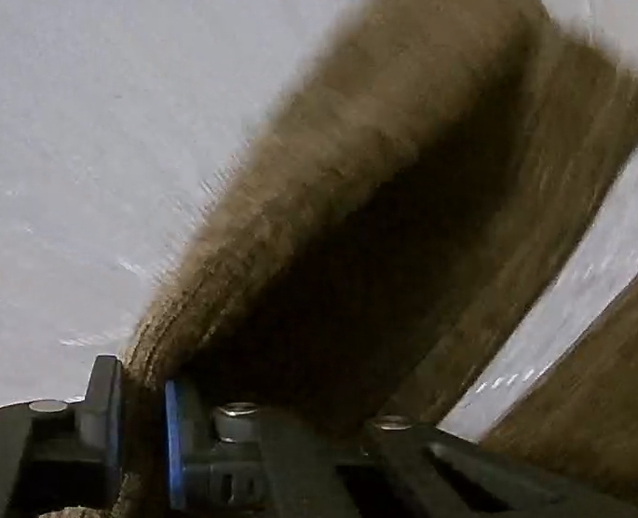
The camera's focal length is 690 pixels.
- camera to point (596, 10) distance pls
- Estimated at 34.4cm.
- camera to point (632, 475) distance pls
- Estimated at 21.0cm.
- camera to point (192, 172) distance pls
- Estimated at 40.7cm.
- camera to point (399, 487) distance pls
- Estimated at 8.3cm.
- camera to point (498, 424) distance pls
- Estimated at 24.8cm.
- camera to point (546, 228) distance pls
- Estimated at 27.5cm.
